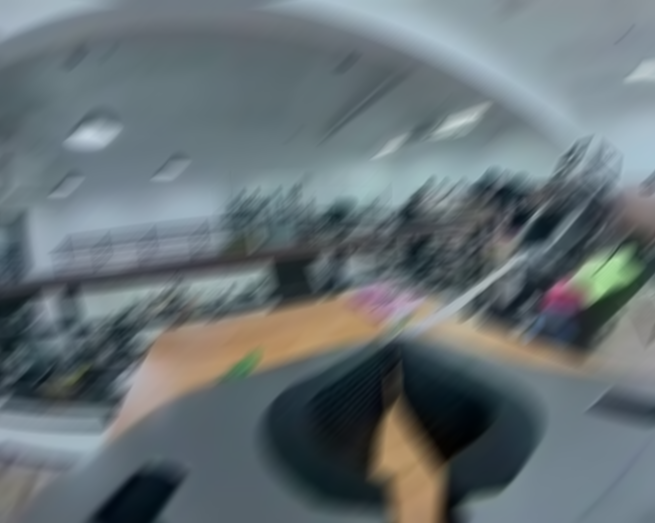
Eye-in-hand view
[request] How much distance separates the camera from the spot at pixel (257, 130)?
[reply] 534 centimetres.
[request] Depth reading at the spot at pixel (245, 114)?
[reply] 457 centimetres.
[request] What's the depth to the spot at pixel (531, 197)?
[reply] 166 centimetres.
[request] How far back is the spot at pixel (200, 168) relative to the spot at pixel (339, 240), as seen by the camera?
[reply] 427 centimetres.
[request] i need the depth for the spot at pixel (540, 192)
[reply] 338 centimetres.
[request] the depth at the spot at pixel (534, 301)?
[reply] 85 centimetres.
